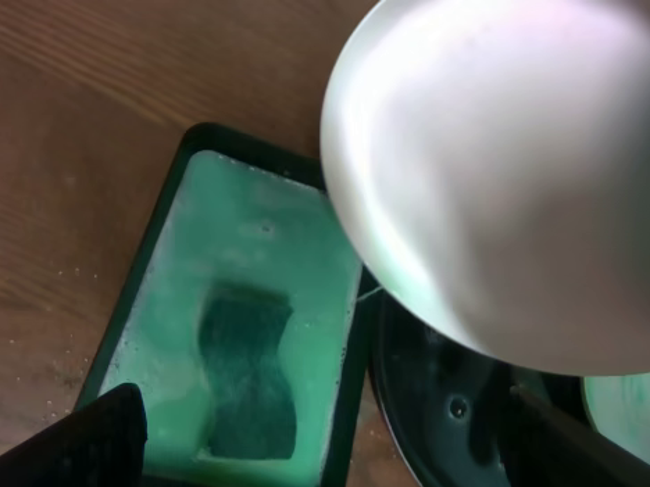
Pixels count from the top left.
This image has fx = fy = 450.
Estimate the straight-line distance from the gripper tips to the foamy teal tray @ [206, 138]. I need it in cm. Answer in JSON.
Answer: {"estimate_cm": 31.7}
